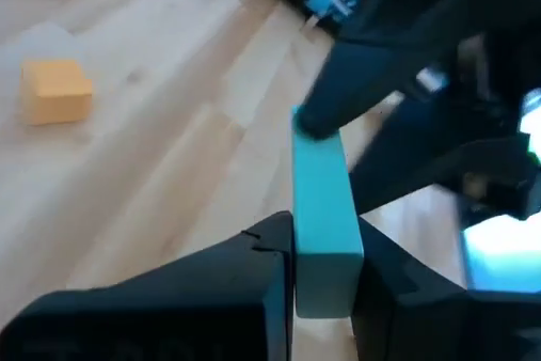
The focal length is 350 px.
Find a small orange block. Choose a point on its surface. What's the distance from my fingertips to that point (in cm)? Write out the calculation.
Where the fingertips would meet: pixel (315, 232), depth ≈ 11.0 cm
Small orange block: pixel (56, 83), depth ≈ 20.8 cm
Forward = object depth − fingertip depth = 20.8 − 11.0 = 9.8 cm
Right of the fingertips ≈ -14.8 cm
Down from the fingertips ≈ -7.3 cm
Straight-line distance = √(forward² + right² + down²) = √(9.8² + (-14.8)² + (-7.3)²) = 19.2 cm
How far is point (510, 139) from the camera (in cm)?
14.2
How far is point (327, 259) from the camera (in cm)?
7.6
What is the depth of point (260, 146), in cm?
33.1
